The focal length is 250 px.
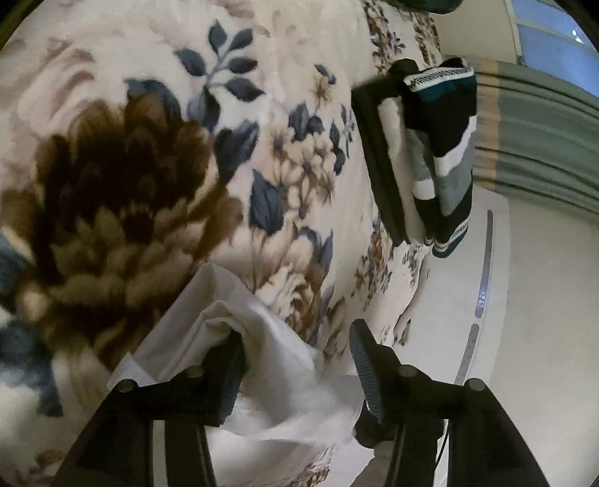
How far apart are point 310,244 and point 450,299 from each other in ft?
3.398

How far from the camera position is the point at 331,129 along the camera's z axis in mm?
249

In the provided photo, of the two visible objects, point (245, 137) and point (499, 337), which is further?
point (499, 337)

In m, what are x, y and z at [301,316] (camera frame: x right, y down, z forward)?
(0.002, 0.087, 0.279)

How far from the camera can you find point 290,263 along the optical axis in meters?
0.242

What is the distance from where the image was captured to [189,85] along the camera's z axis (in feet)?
0.381

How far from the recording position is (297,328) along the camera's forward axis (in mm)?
274

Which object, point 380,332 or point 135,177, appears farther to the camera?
point 380,332

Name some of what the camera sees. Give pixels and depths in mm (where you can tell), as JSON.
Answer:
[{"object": "floral bed", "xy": [138, 149], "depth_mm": 104}, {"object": "white garment", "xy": [282, 372]}]

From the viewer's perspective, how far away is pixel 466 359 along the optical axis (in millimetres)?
792

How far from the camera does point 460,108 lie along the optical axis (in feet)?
0.867

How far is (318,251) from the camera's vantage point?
0.282 meters

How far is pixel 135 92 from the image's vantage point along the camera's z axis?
90mm

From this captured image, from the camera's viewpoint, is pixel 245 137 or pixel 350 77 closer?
pixel 245 137

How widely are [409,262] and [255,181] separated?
1.990ft

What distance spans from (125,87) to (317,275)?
10.47 inches

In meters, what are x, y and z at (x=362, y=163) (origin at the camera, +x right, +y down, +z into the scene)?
(0.092, -0.118, 0.334)

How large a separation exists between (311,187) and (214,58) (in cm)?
15.7
